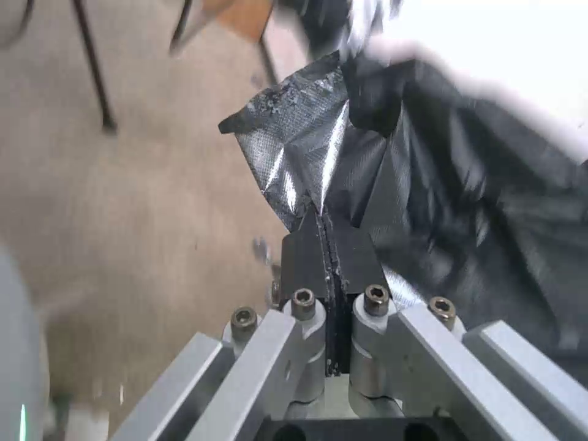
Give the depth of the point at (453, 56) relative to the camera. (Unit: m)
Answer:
0.641 m from the camera.
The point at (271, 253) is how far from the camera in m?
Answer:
The depth is 0.792 m.
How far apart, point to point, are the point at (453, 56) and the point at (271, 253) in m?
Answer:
Close to 0.551 m.
